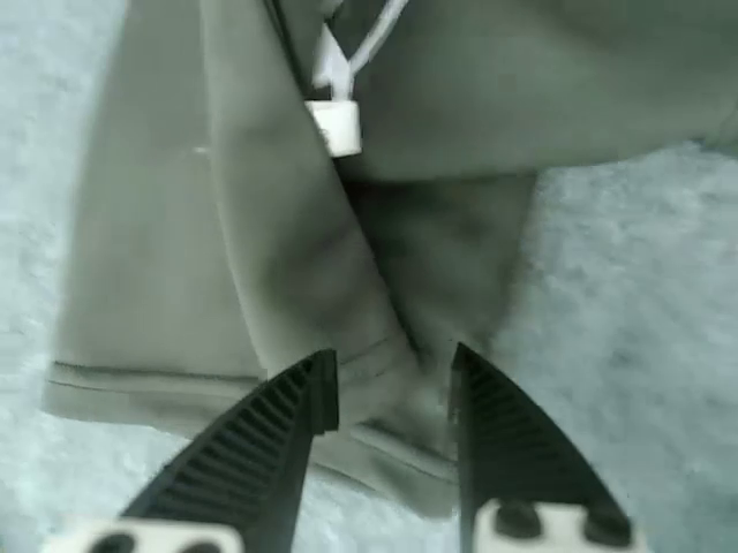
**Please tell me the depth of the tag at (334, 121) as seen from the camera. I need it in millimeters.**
142 mm

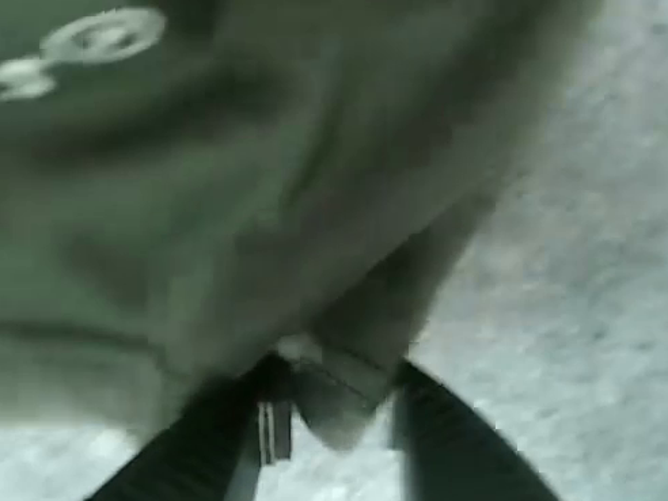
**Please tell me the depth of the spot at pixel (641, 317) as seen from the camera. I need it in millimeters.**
135 mm

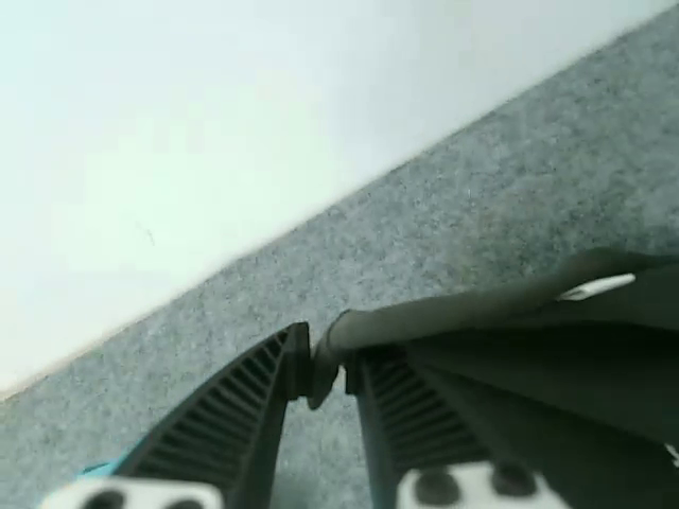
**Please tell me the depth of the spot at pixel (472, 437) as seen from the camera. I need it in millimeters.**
88 mm

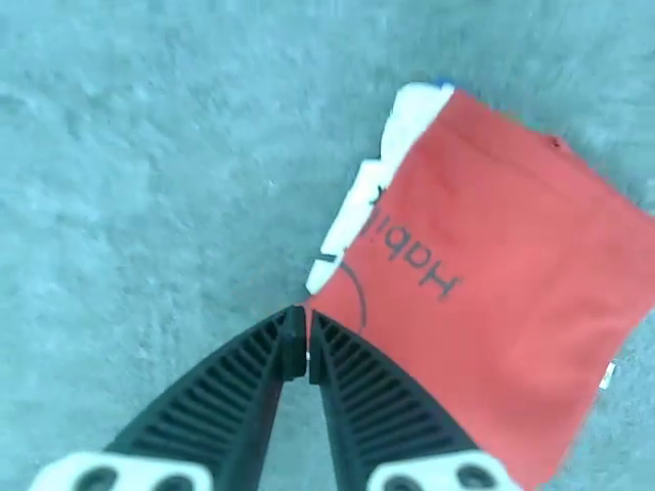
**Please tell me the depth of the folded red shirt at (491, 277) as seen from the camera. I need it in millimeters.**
248 mm

